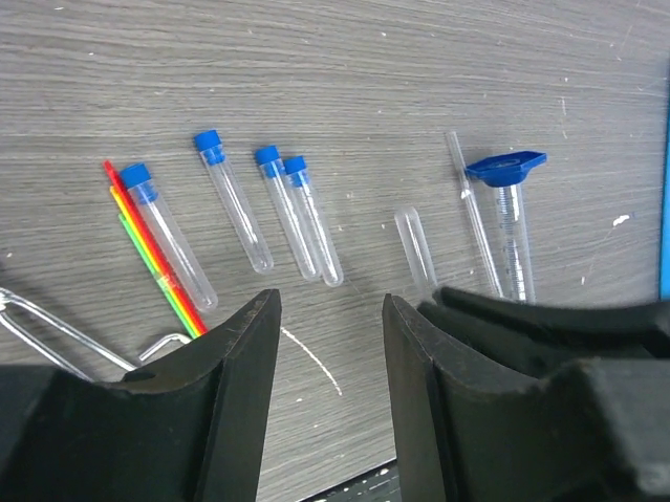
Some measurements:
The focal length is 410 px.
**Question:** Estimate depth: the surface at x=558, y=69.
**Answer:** 373 mm

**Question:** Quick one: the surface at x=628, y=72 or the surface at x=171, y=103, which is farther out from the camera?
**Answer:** The surface at x=628, y=72

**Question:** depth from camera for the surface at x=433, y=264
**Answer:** 310 mm

